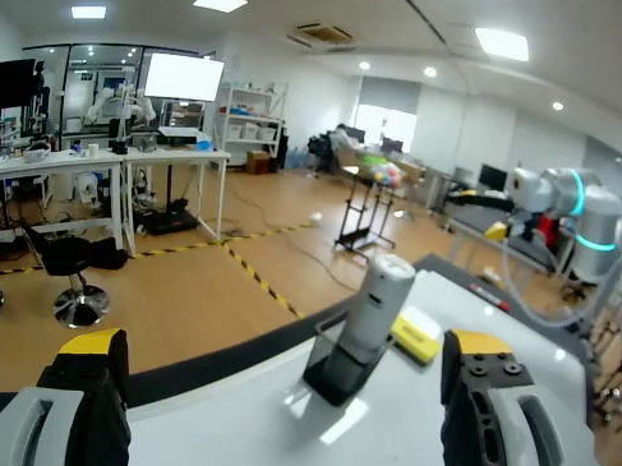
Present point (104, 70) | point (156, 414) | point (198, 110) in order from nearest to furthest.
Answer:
1. point (156, 414)
2. point (198, 110)
3. point (104, 70)

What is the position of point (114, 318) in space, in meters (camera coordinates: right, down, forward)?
(-1.042, 0.484, 1.124)

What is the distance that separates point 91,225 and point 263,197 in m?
2.208

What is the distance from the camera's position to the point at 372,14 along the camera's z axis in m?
2.442

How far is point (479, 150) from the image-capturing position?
12.751 ft

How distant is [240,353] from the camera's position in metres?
0.351

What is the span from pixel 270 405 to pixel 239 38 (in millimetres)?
5180

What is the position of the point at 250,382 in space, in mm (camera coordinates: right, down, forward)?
(-73, 194, 305)

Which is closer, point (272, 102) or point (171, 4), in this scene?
point (171, 4)

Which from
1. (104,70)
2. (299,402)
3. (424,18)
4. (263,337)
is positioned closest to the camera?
(299,402)

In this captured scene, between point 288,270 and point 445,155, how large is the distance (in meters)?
3.850

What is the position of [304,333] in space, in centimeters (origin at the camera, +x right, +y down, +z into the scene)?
(-0.8, 16.4, 42.0)

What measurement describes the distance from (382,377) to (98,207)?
2885 mm

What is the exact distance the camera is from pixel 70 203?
2060mm

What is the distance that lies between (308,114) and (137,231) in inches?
166.55

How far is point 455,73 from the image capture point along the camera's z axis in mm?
3369

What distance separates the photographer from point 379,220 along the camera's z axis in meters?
3.483

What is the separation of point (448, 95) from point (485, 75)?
1082 millimetres

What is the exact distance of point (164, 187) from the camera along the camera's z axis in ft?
10.489

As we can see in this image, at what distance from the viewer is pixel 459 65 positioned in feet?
9.928

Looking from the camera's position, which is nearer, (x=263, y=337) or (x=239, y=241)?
(x=263, y=337)

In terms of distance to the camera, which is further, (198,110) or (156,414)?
(198,110)

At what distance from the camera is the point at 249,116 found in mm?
4233
